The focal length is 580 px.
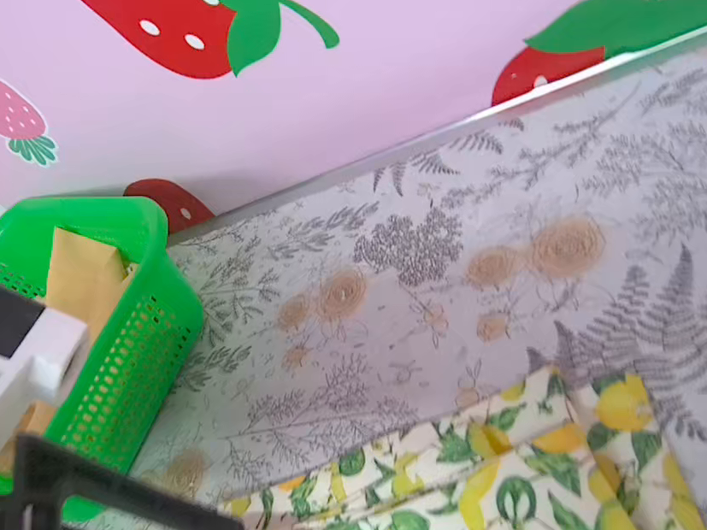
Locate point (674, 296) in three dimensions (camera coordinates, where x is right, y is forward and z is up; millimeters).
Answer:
(152, 310, -16)

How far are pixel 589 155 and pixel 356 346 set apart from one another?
0.584 ft

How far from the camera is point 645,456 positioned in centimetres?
27.4

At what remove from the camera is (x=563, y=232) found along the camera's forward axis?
362 millimetres

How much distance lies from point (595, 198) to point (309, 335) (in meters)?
0.20

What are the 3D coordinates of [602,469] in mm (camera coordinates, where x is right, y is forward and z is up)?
(111, 277, -88)

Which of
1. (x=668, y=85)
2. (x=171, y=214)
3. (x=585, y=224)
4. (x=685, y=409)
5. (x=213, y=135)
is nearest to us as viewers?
(x=685, y=409)

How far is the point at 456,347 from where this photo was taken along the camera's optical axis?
35.2 cm

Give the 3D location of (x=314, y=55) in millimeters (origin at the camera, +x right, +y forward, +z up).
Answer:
(-34, 456, 147)

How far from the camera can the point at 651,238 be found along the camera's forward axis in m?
0.33

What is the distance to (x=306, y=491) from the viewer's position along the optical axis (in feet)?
1.12

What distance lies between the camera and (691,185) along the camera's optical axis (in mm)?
340

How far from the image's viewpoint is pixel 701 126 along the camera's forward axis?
1.174 ft

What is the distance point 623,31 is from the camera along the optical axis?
427mm

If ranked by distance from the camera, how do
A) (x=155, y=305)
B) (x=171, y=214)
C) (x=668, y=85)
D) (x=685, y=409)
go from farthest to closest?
(x=171, y=214), (x=155, y=305), (x=668, y=85), (x=685, y=409)

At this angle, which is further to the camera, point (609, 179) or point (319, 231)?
point (319, 231)

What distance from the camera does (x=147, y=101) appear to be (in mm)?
501

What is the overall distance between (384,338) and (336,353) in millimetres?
36

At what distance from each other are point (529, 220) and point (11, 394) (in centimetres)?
30.3

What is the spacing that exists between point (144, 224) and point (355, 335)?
18.5 centimetres

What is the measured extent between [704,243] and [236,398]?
29.5 centimetres

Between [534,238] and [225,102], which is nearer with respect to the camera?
[534,238]

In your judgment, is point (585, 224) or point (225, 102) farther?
point (225, 102)
